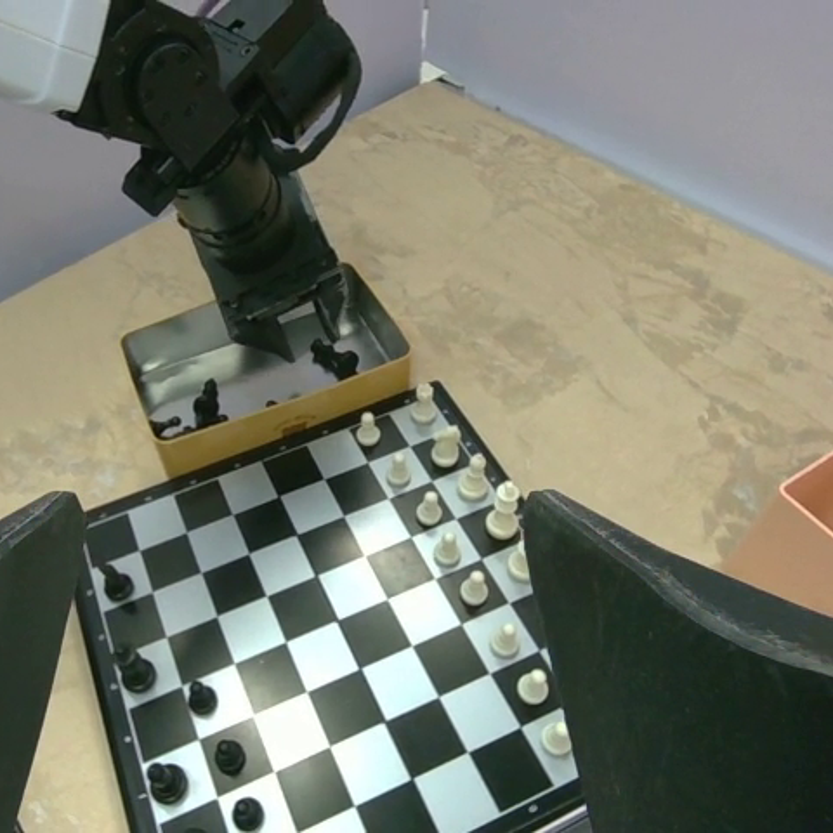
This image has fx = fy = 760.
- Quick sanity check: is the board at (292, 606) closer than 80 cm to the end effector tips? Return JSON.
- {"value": true}
